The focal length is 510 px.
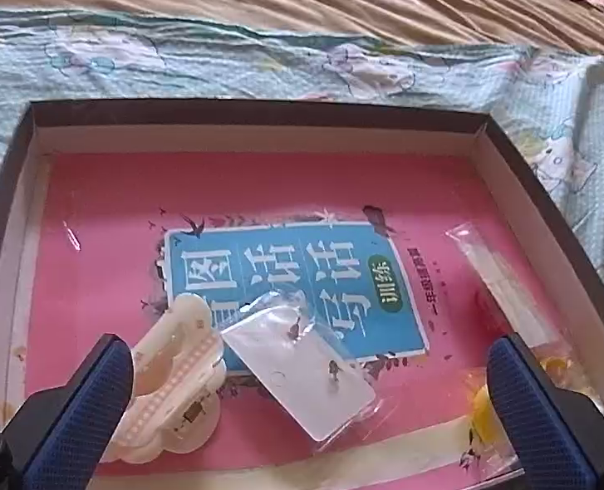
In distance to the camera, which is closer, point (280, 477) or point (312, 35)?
point (280, 477)

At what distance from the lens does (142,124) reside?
28.0 centimetres

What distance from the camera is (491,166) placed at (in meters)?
0.34

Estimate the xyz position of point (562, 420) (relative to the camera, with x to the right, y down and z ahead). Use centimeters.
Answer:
(4.9, 3.4, 8.4)

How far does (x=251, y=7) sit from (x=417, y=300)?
1.069ft

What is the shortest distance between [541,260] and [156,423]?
239mm

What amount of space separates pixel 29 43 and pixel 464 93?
36.1 cm

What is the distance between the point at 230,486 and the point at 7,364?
0.11m

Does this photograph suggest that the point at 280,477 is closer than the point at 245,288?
Yes

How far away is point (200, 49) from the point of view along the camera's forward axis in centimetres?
37.9

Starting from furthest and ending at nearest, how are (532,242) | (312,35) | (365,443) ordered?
(312,35) → (532,242) → (365,443)

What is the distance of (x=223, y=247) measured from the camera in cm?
25.9

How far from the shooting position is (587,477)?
71 millimetres

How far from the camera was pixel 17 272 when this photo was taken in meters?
0.22

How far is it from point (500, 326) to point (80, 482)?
217mm

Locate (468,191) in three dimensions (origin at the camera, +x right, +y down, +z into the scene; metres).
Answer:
(0.113, -0.035, 0.332)

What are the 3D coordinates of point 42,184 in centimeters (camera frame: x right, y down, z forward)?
(-14.4, -3.2, 25.8)

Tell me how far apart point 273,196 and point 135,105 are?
0.10m

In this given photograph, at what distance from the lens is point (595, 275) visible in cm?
25.2

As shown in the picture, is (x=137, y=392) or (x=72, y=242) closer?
(x=137, y=392)

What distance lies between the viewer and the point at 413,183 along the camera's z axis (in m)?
0.32

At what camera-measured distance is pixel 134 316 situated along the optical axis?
22.4 centimetres

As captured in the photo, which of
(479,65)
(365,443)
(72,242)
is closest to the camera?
(365,443)
